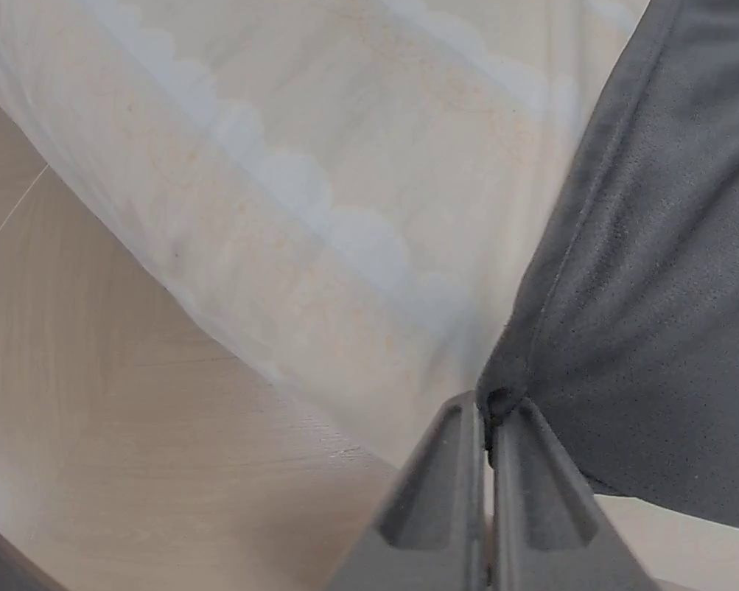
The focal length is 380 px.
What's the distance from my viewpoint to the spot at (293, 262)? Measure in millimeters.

110

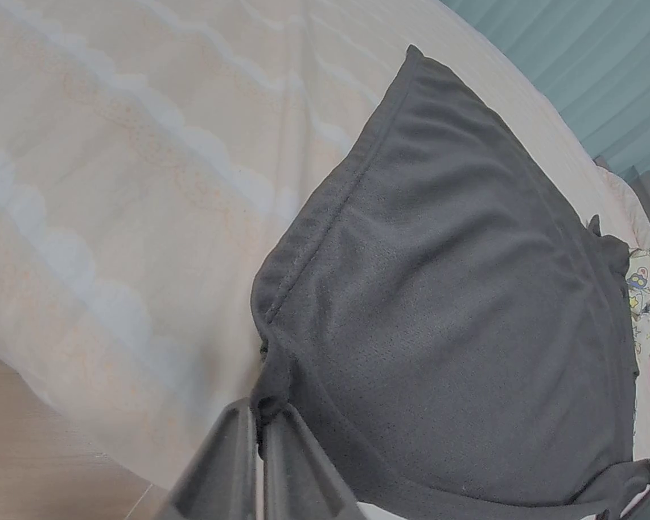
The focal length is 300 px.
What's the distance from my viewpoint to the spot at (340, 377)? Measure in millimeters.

112

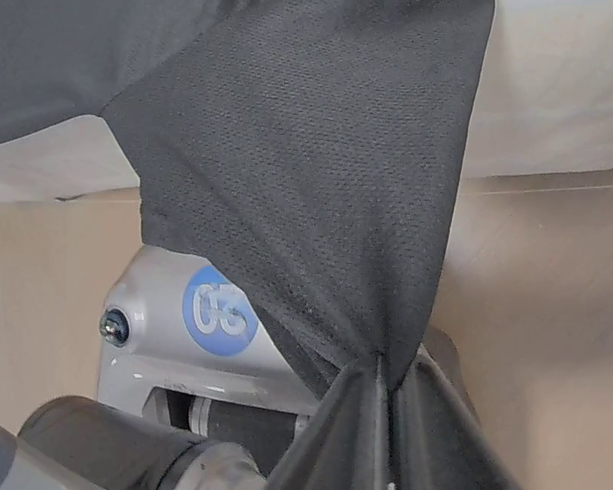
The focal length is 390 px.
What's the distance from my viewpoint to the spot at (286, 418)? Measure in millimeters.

428

